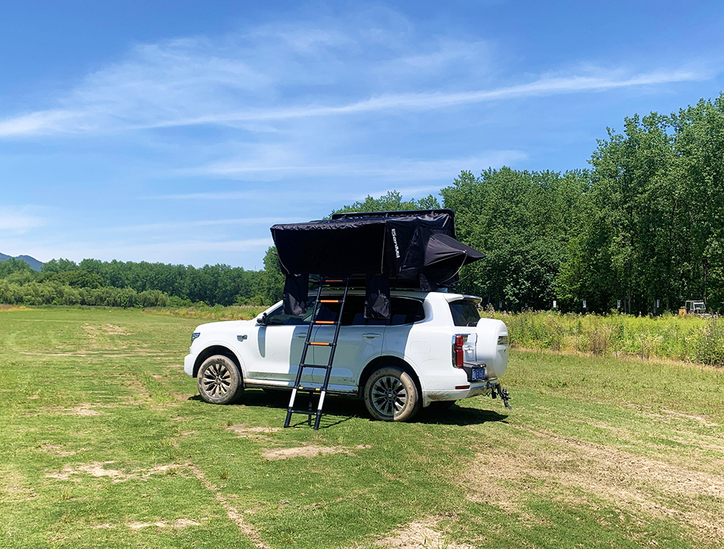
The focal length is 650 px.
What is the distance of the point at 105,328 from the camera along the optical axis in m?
38.7

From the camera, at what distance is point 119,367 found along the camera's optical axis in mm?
16375

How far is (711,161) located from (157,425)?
155 feet

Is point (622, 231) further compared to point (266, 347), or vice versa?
point (622, 231)

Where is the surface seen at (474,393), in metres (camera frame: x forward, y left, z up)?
(9.07, -1.58, -1.68)

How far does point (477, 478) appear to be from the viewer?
20.8ft

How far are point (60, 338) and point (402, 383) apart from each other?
2390cm

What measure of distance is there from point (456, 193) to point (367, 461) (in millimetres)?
74602

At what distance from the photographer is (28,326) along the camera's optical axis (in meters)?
39.7

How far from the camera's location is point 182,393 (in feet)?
38.2

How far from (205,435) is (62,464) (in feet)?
6.17

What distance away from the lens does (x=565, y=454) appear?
297 inches

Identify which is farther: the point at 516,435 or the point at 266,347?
the point at 266,347

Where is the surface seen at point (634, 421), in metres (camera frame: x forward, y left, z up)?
(10.10, -4.27, -2.30)

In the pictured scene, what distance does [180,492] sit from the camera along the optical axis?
5.50 metres

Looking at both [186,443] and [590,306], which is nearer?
[186,443]

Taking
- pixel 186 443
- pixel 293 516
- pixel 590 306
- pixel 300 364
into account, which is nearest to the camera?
pixel 293 516

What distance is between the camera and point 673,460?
749 cm

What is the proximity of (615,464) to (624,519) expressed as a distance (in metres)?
2.03

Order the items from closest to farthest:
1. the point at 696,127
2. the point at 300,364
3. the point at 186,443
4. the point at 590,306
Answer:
the point at 186,443
the point at 300,364
the point at 696,127
the point at 590,306

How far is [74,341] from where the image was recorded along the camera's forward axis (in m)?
27.3

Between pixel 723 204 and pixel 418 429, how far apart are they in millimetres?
43440

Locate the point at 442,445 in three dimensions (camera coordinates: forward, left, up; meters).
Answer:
(7.77, -0.96, -2.07)
